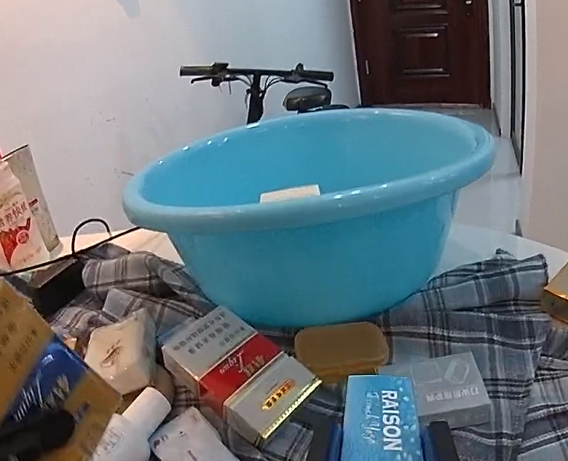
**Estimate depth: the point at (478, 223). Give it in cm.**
It's roughly 189.7 centimetres from the lens.

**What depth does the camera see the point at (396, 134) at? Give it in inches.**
17.5 inches, roughly.

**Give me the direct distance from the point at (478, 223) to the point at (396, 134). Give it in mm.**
About 1640 millimetres, straight-line.

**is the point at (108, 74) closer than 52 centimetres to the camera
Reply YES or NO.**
NO

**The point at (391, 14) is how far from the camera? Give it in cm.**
About 360.8 centimetres from the camera.

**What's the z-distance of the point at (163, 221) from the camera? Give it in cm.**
26.4 centimetres, roughly.

